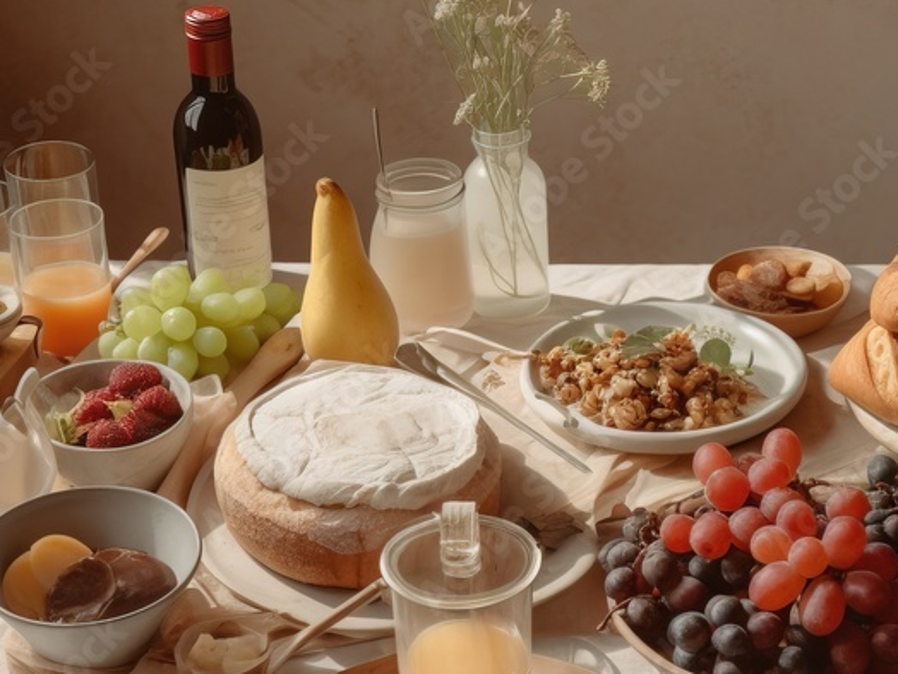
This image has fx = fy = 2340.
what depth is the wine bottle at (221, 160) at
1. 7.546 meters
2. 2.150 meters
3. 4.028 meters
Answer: 2
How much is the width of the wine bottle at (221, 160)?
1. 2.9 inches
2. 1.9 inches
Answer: 1
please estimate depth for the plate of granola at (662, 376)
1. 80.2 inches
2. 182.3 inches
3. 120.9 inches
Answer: 1
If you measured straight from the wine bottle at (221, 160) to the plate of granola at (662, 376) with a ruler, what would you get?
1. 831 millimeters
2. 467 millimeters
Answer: 2
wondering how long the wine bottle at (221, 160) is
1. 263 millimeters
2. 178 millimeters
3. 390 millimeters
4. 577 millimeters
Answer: 1
